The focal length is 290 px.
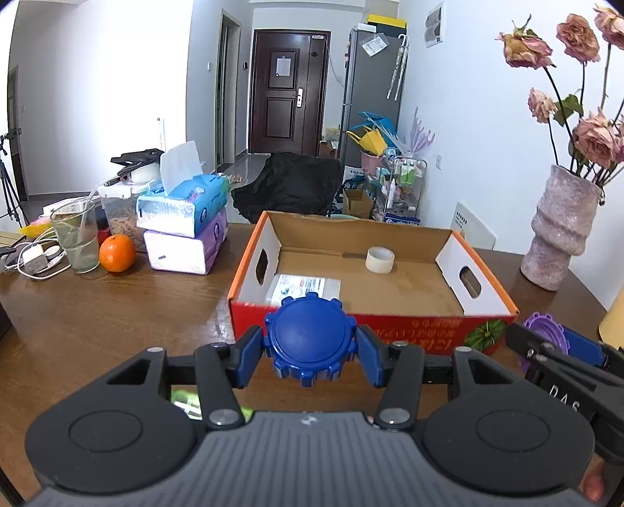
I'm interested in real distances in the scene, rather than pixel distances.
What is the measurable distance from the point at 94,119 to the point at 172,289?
3.073 meters

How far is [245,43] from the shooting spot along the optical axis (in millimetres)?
3314

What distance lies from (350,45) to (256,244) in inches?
113.21

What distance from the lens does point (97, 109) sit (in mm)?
2079

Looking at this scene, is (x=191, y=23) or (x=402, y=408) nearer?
(x=402, y=408)

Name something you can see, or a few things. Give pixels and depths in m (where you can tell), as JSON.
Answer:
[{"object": "tape roll", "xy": [379, 259], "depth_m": 0.476}, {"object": "flat white packet", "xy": [302, 291]}, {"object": "glass", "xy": [76, 238]}, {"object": "blue gear-shaped cap", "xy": [308, 335], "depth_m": 0.135}, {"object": "red-orange cardboard box", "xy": [390, 332], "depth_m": 0.283}]

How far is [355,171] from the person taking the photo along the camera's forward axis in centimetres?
278.4

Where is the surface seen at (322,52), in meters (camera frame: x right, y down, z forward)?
(0.173, -3.153, 3.612)

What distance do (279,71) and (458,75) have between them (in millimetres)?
3370

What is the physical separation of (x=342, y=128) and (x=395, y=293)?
107.71 inches

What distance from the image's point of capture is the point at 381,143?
2353 mm

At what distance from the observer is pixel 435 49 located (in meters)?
1.569

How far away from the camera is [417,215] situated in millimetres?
2004

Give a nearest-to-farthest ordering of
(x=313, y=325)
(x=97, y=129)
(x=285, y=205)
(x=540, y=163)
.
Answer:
(x=313, y=325), (x=540, y=163), (x=285, y=205), (x=97, y=129)

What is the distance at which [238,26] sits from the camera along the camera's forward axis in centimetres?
288.9

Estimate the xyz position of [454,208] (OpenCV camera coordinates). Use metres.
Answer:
(0.785, -0.284, 1.440)

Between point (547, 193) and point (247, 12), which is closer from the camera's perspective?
point (547, 193)

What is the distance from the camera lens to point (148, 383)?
0.225ft
